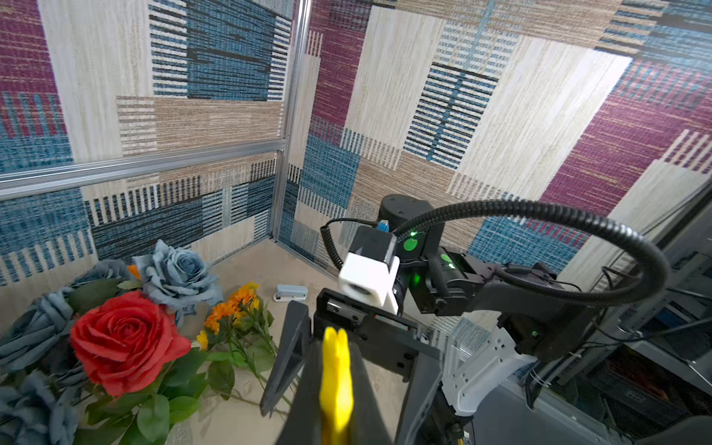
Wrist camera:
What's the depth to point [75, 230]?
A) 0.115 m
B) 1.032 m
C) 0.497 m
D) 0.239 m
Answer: C) 0.497 m
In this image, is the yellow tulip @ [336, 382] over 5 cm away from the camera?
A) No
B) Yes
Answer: B) Yes
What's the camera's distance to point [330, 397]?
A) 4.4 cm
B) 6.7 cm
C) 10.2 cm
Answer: B) 6.7 cm
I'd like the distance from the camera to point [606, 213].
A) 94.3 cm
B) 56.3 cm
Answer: B) 56.3 cm
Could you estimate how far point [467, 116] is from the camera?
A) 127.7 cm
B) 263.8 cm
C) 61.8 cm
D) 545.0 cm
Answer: C) 61.8 cm
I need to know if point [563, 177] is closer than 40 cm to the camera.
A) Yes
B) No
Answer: B) No
